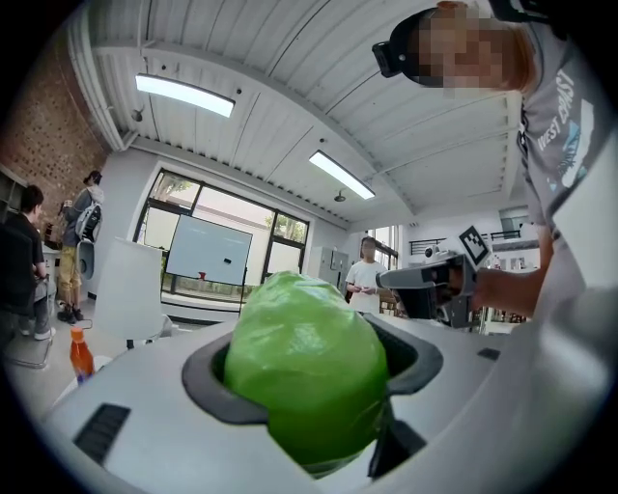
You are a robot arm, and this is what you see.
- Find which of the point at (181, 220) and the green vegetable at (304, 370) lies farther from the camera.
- The point at (181, 220)
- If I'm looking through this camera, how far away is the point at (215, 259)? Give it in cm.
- 205.2 centimetres
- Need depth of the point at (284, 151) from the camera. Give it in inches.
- 80.2 inches
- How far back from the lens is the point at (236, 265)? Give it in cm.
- 223.7 centimetres
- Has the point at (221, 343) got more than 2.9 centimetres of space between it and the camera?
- Yes
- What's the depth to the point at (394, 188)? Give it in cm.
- 224.5 centimetres
